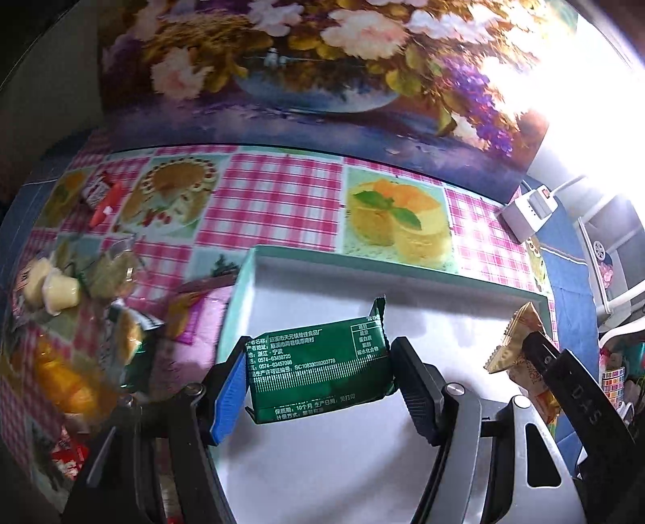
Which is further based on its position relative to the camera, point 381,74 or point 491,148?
point 491,148

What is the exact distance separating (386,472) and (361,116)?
1.047ft

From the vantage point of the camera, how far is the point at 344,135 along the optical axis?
0.766 feet

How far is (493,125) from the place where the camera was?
7.33 inches

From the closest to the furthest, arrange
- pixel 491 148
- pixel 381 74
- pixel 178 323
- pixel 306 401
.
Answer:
pixel 306 401 → pixel 178 323 → pixel 381 74 → pixel 491 148

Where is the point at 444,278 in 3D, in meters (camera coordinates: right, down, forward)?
(0.099, 0.001, 0.181)

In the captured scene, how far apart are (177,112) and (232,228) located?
0.592 feet

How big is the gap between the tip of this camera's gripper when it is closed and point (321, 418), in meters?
0.066

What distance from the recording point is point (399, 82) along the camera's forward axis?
17.8 centimetres

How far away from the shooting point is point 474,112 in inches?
7.19

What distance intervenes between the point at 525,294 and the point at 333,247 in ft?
0.638

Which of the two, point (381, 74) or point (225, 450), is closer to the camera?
point (225, 450)

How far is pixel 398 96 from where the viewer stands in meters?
0.191

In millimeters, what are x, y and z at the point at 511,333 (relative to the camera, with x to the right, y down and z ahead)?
(138, 41, 138)

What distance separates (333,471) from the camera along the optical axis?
0.136m

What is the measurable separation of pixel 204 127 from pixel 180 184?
0.078m

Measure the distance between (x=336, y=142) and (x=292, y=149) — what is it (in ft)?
0.162

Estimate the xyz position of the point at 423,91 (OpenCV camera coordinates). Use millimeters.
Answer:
(102, -185, 180)

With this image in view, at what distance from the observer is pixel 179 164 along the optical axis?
23.2 cm

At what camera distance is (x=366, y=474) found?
13.6 cm

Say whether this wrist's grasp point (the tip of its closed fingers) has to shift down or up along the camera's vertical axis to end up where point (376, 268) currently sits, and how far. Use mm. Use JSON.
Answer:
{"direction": "up", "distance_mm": 41}

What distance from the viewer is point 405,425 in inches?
5.99

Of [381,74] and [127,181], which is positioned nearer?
[381,74]

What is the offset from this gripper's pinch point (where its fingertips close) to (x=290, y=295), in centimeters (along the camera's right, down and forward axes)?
(-2.3, -2.1, 5.3)

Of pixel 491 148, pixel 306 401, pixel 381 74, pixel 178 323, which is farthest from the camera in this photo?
pixel 491 148

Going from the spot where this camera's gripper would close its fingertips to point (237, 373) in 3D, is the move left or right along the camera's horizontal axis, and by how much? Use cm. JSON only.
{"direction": "left", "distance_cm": 3.3}

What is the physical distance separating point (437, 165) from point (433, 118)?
5.9 centimetres
